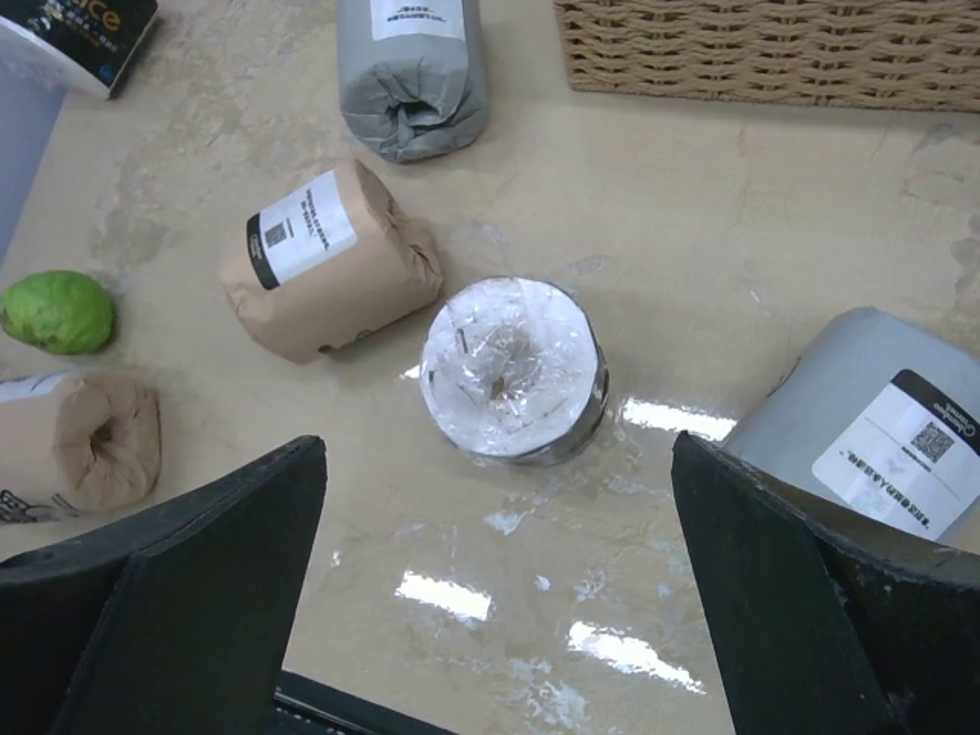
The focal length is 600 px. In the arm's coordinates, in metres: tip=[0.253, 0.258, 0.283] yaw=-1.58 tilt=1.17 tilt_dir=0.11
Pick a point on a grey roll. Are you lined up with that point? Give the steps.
Grey roll: pixel (409, 57)
Where the gripper would land if lowered vertically: (608, 509)
Gap right in the picture ≈ -0.103 m
Gap up in the picture ≈ 0.281 m
Picture right, in the arm's axes = (cos(yaw), sin(yaw)) = (cos(-1.58), sin(-1.58)) = (-0.009, -1.000)
Picture up, in the arm's axes = (-sin(yaw), cos(yaw)) = (1.000, -0.009)
Move = gap right × picture right + gap up × picture up = -0.103 × (-0.009, -1.000) + 0.281 × (1.000, -0.009) = (0.282, 0.100) m
Goal = tip + move = (0.253, 0.258) + (0.282, 0.100) = (0.535, 0.358) m
Length of the move = √(0.282² + 0.100²) = 0.299 m
Lined up (within 0.02 m)? 0.299 ≥ 0.02, so no
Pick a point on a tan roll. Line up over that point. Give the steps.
Tan roll: pixel (331, 264)
Where the gripper would land if lowered vertically: (608, 509)
Gap right in the picture ≈ -0.151 m
Gap up in the picture ≈ 0.144 m
Picture right, in the arm's axes = (cos(yaw), sin(yaw)) = (cos(-1.58), sin(-1.58)) = (-0.009, -1.000)
Picture up, in the arm's axes = (-sin(yaw), cos(yaw)) = (1.000, -0.009)
Move = gap right × picture right + gap up × picture up = -0.151 × (-0.009, -1.000) + 0.144 × (1.000, -0.009) = (0.145, 0.150) m
Goal = tip + move = (0.253, 0.258) + (0.145, 0.150) = (0.398, 0.408) m
Length of the move = √(0.145² + 0.150²) = 0.209 m
Lined up to begin with (within 0.02 m)? 0.209 ≥ 0.02, so no
